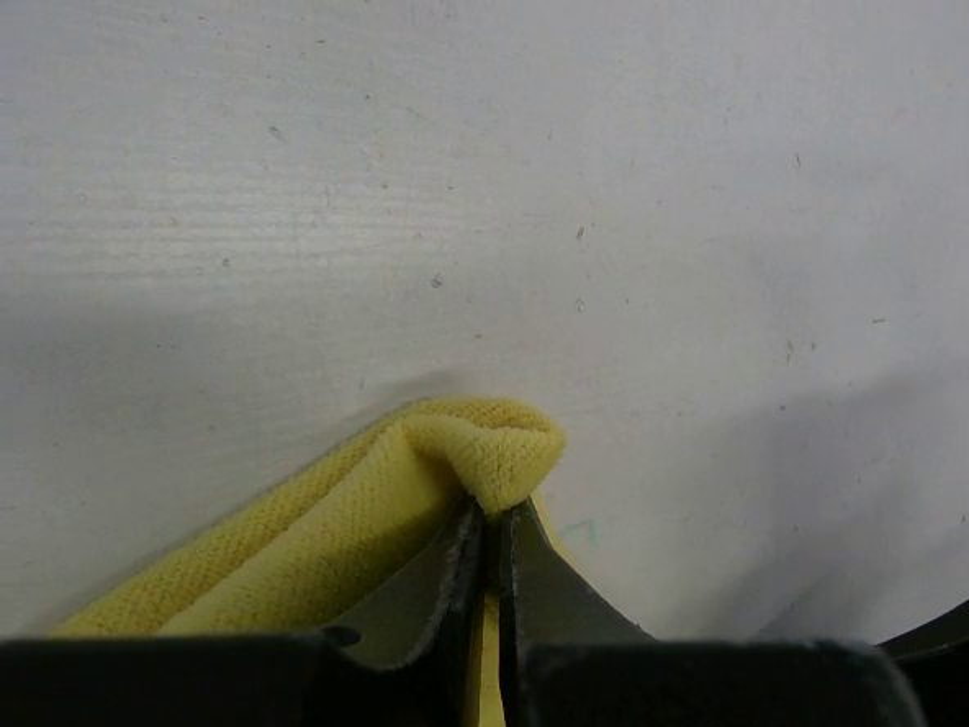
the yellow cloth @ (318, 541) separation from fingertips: 4.1 centimeters
